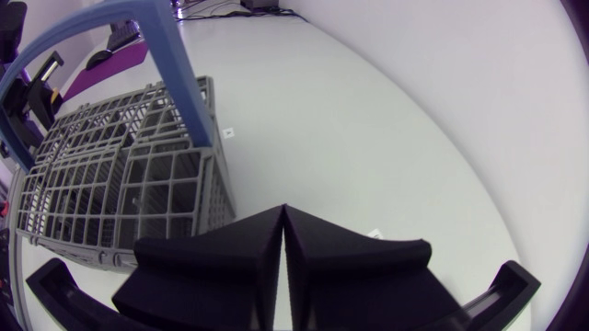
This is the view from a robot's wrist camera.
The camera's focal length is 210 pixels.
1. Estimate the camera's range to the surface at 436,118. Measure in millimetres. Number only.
347
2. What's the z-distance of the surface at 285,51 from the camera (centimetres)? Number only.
46.2
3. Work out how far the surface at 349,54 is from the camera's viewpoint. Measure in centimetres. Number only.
48.4
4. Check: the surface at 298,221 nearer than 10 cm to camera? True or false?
true
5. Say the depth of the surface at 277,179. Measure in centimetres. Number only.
24.7
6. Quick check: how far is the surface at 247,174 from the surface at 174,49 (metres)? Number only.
0.190
